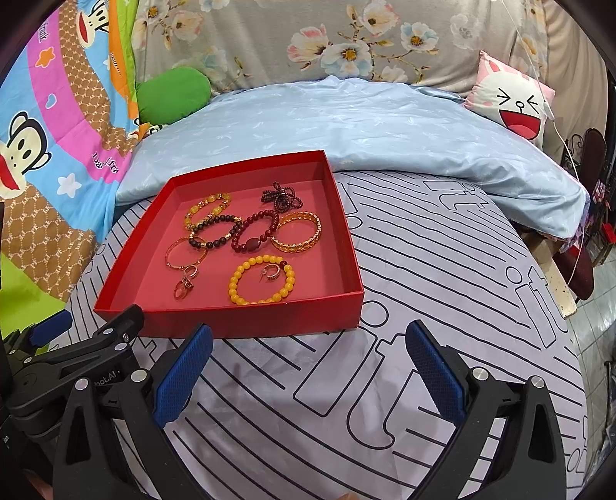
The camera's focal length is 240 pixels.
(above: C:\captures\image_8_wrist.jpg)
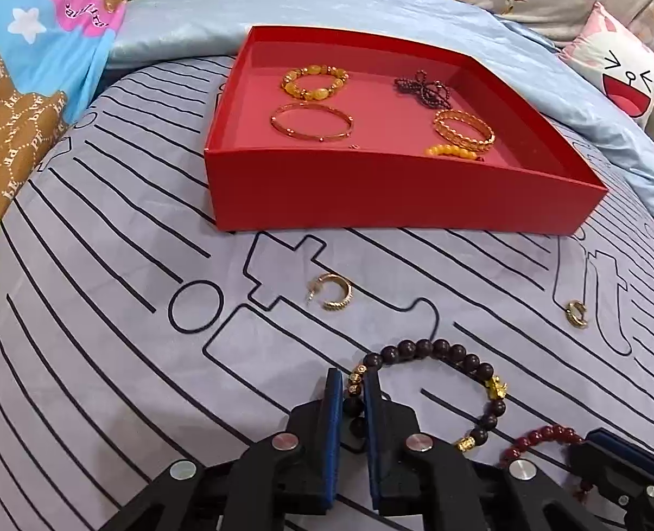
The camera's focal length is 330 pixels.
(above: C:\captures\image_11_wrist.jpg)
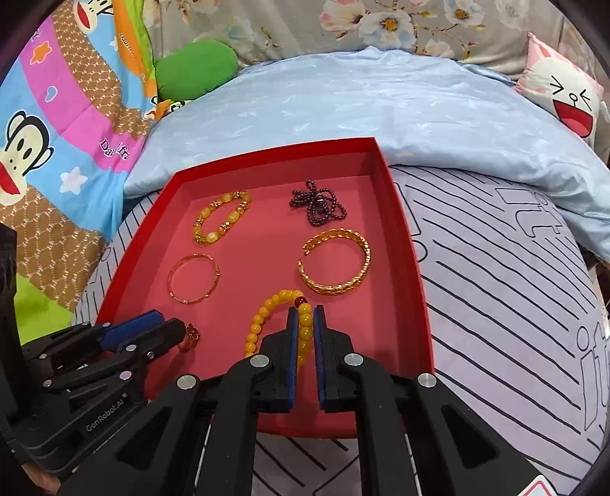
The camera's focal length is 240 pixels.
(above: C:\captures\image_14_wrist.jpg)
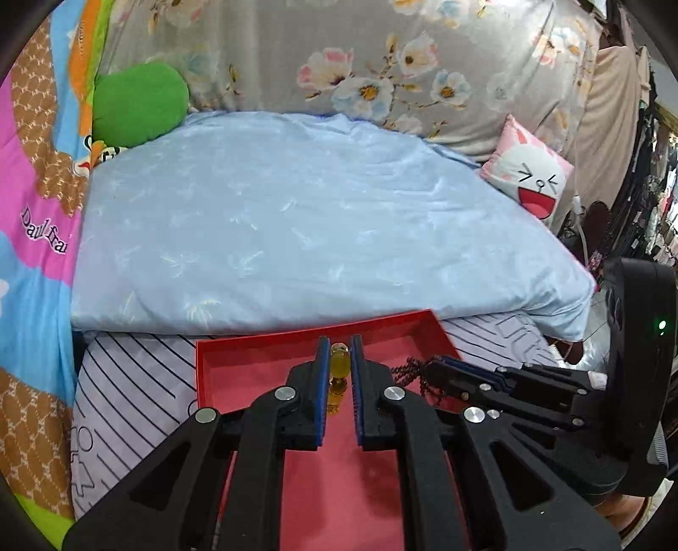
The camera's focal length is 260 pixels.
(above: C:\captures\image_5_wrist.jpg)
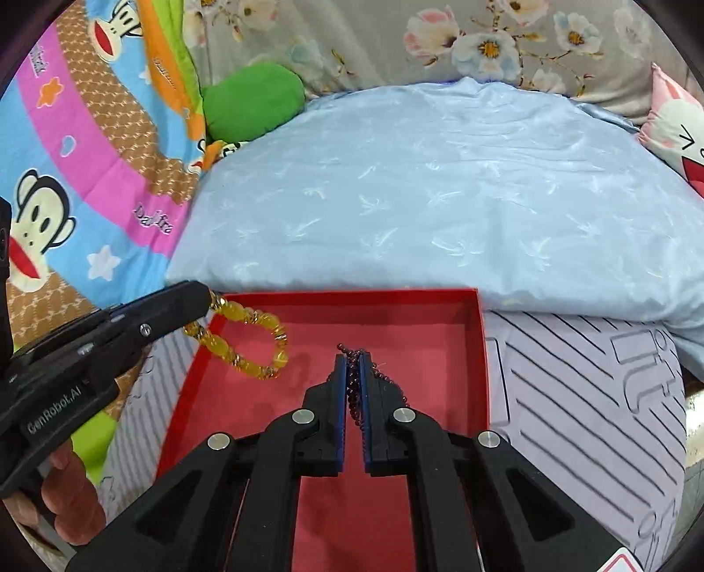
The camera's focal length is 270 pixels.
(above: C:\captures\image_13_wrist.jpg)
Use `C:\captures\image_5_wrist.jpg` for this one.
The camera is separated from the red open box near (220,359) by 8.4 inches.
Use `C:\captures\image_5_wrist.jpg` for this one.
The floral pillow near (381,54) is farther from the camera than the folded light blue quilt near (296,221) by 10.6 inches.
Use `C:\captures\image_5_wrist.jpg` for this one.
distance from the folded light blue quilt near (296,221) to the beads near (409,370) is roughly 10.1 inches
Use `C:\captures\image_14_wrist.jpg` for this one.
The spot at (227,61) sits 25.4 inches from the camera.
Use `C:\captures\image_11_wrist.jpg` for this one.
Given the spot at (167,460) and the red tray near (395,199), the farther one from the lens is the red tray near (395,199).
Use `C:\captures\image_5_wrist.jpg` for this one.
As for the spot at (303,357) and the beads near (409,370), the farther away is the spot at (303,357).
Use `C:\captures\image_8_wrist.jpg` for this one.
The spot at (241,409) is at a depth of 5.7 inches.
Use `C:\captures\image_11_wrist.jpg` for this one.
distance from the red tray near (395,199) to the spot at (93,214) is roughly 6.7 inches
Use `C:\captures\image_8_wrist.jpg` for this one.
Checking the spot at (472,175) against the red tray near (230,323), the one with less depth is the red tray near (230,323).
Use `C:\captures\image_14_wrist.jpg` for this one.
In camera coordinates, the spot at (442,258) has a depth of 6.6 inches.
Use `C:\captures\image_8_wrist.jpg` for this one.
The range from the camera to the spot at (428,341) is 3.3 inches.
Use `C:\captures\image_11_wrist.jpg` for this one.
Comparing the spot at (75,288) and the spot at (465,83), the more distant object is the spot at (465,83).
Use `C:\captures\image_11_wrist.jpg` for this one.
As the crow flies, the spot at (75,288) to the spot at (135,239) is 1.6 inches.
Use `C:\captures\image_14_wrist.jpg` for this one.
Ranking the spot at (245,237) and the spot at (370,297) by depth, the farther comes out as the spot at (245,237).
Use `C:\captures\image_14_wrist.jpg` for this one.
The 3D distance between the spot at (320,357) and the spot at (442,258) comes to 5.6 inches.
